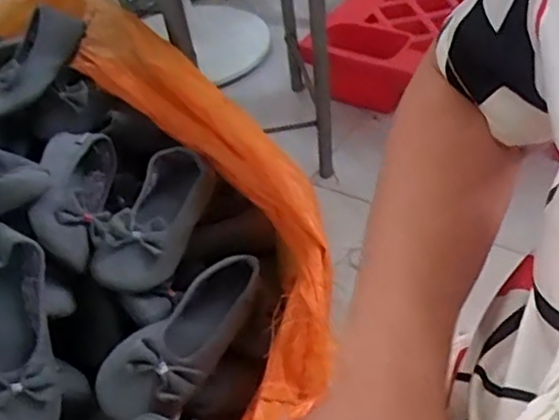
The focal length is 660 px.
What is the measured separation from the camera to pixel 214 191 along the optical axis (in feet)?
2.82

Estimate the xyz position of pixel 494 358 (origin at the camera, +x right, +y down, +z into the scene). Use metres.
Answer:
(0.108, 0.075, 0.327)

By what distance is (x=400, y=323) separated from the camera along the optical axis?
328 millimetres

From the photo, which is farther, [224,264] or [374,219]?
[224,264]

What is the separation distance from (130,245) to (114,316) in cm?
10.5

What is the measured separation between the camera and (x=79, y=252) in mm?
779

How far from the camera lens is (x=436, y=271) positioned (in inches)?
13.36

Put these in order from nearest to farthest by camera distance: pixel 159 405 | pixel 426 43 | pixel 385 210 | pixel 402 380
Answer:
pixel 402 380
pixel 385 210
pixel 159 405
pixel 426 43

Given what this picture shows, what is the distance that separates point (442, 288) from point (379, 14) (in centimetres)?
120.0

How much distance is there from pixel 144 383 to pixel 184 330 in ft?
0.34

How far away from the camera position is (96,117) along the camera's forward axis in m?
0.96

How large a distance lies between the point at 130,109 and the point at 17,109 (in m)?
0.16

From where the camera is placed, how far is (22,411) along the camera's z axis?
65.0 cm

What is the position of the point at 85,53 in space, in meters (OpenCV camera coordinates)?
(-0.297, -0.239, 1.012)

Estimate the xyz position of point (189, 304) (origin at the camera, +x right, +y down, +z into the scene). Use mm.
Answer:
(-105, 110, 763)

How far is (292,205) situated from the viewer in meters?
0.79

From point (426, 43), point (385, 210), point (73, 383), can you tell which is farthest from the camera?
point (426, 43)

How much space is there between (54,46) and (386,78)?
653mm

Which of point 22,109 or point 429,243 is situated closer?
point 429,243

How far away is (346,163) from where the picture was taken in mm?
1403

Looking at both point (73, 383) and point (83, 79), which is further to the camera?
point (83, 79)

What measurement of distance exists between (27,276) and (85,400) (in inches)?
6.06

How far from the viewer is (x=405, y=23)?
4.552 feet
